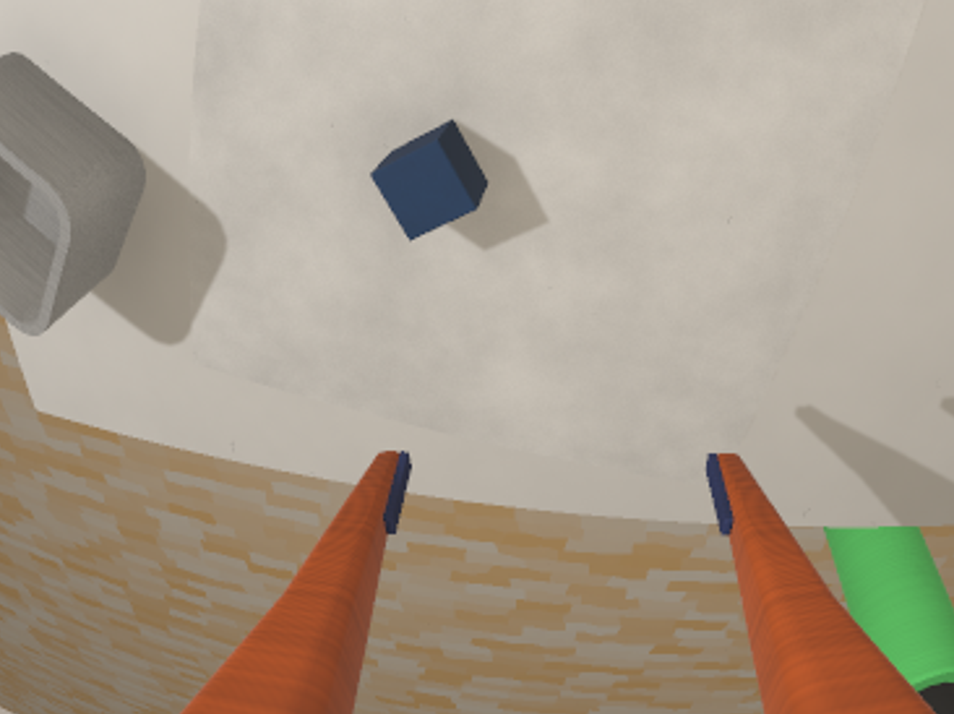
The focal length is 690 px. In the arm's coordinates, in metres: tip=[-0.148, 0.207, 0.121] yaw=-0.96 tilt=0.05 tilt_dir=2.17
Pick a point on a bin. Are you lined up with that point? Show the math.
Bin: pixel (1, 207)
Spot straight below the gripper: (577, 206)
Error right in the image ≈ -0.302 m
Error up in the image ≈ 0.001 m
Image right, in the arm's axes = (cos(yaw), sin(yaw)) = (cos(-0.96), sin(-0.96)) = (0.574, -0.819)
Image up, in the arm's axes = (-sin(yaw), cos(yaw)) = (0.819, 0.574)
Move = error right × image right + error up × image up = -0.302 × (0.574, -0.819) + 0.001 × (0.819, 0.574) = (-0.173, 0.248) m
New position = tip + move = (-0.148, 0.207) + (-0.173, 0.248) = (-0.321, 0.455) m
Length of the move = √((-0.173)² + 0.248²) = 0.302 m
Lined up (within 0.02 m)? 0.302 ≥ 0.02, so no
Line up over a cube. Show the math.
Cube: pixel (431, 181)
Spot straight below the gripper: (577, 206)
Error right in the image ≈ -0.052 m
Error up in the image ≈ 0.020 m
Image right, in the arm's axes = (cos(yaw), sin(yaw)) = (cos(-0.96), sin(-0.96)) = (0.574, -0.819)
Image up, in the arm's axes = (-sin(yaw), cos(yaw)) = (0.819, 0.574)
Move = error right × image right + error up × image up = -0.052 × (0.574, -0.819) + 0.020 × (0.819, 0.574) = (-0.013, 0.054) m
New position = tip + move = (-0.148, 0.207) + (-0.013, 0.054) = (-0.161, 0.261) m
Length of the move = √((-0.013)² + 0.054²) = 0.056 m
Lined up before the move (within 0.02 m)? 0.056 ≥ 0.02, so no
